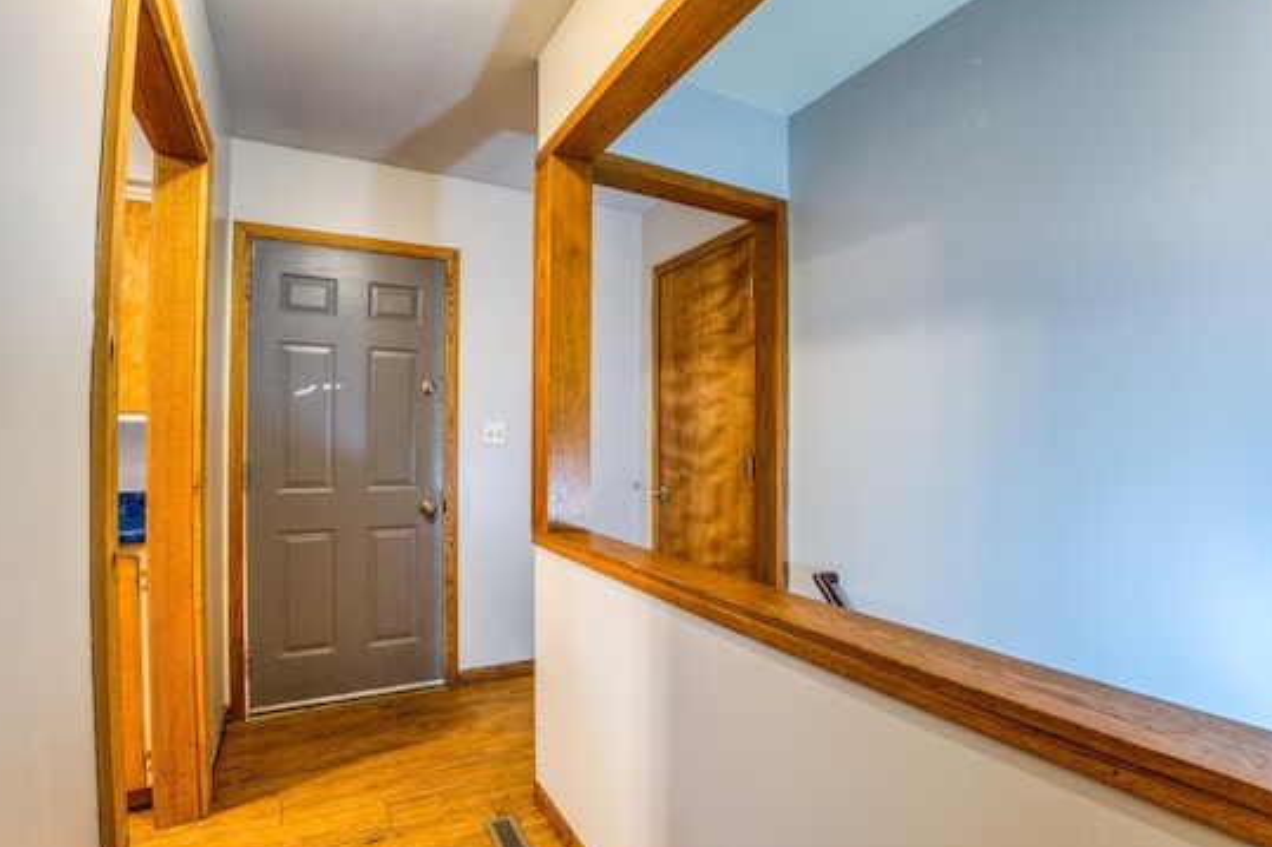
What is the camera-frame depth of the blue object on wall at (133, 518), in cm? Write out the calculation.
Opposite edges: (131, 491), (131, 544)
Real size parallel to the image plane ~ 18.9 cm
Apparent size = 544 - 491 = 53 px
Focal length ~ 610 px
Distance = focal length * real size / apparent size = 610 * 18.9 / 53 = 217.5 cm
